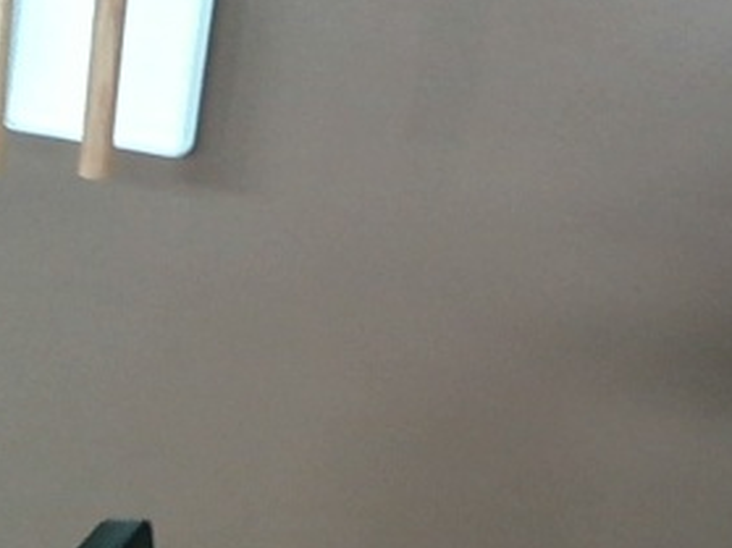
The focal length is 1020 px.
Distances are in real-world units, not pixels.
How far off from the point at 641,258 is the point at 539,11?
159 mm

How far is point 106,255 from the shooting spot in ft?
2.02

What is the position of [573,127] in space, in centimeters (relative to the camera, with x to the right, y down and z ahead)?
(12.1, -8.6, 57.9)

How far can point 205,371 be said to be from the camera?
0.63 metres

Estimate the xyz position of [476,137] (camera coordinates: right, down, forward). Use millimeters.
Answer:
(64, -79, 584)

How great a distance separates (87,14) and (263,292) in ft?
0.60

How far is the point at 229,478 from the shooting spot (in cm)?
64.5

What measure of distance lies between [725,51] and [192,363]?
36.3 cm

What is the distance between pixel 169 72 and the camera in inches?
22.83

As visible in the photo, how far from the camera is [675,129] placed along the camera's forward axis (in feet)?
1.89

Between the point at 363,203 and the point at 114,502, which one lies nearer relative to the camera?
the point at 363,203

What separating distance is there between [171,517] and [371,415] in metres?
0.14

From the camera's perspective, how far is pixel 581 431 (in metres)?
0.63

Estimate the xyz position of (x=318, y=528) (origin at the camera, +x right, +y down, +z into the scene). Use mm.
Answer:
(-27, 156, 651)

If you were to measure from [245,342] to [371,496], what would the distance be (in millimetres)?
124

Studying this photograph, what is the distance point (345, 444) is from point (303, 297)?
9.6 cm

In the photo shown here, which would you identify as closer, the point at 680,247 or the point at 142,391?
the point at 680,247

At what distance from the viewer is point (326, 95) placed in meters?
0.58

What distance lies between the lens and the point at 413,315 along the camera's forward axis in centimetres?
61.3

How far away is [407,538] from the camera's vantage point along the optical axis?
65.0 cm

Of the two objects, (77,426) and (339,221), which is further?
(77,426)
